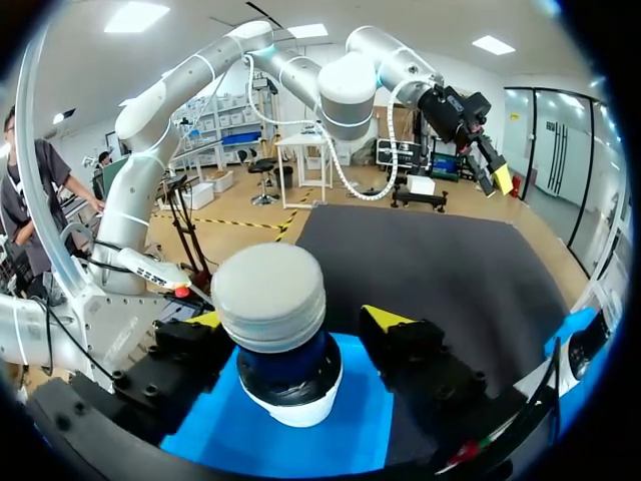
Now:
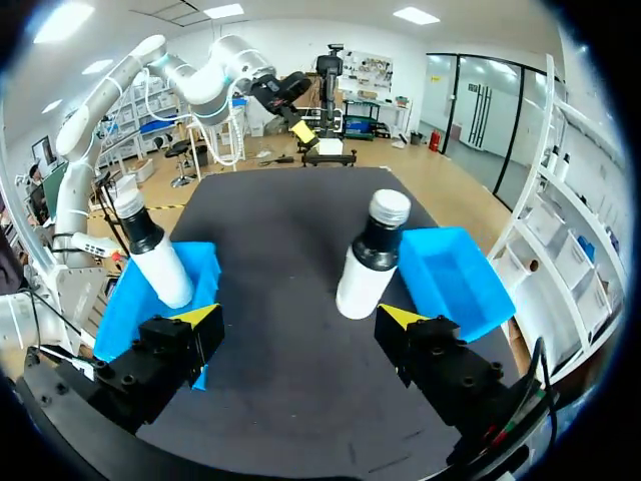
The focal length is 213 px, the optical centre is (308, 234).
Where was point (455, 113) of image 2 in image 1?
[534, 155]
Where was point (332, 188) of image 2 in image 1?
[476, 249]
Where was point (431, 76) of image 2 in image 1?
[510, 113]
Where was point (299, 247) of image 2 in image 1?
[466, 333]
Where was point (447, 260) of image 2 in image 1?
out of view
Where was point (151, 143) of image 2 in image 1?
[233, 156]
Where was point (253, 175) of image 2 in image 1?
[384, 217]
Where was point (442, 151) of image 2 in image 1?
[521, 197]
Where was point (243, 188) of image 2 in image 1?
[377, 234]
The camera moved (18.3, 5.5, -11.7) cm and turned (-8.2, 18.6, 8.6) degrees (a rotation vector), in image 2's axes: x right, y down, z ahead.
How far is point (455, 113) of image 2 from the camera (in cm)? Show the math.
In image 1: (534, 155)
Lens distortion: too large to triangulate
Depth ≈ 293.9 cm
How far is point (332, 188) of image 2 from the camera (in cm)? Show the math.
In image 1: (476, 249)
Lens distortion: too large to triangulate
Depth ≈ 60.3 cm
